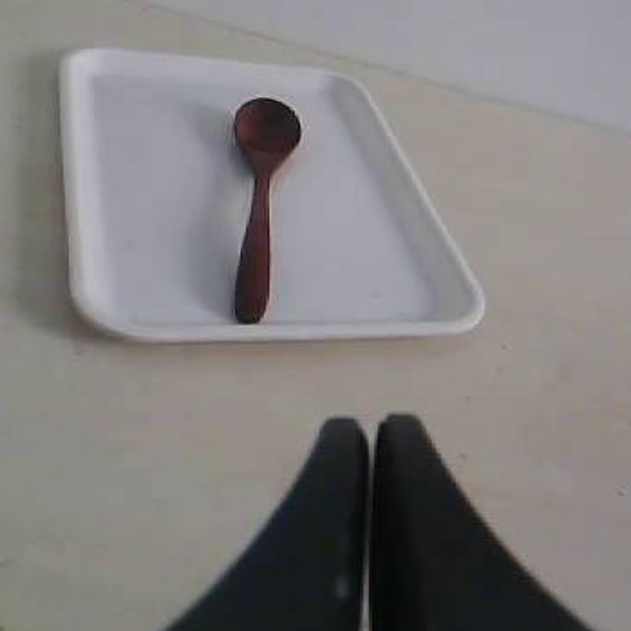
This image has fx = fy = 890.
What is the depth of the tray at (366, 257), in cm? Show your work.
True span ≈ 19.9 cm
Opposite edges: (65, 195), (425, 195)
Span in pixels = 425 − 65 = 360 px
Depth = focal length × true span ÷ span in pixels = 890 × 19.9 ÷ 360 = 49.2 cm
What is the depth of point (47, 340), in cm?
36.9
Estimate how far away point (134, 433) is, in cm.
34.3
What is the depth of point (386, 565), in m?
0.09
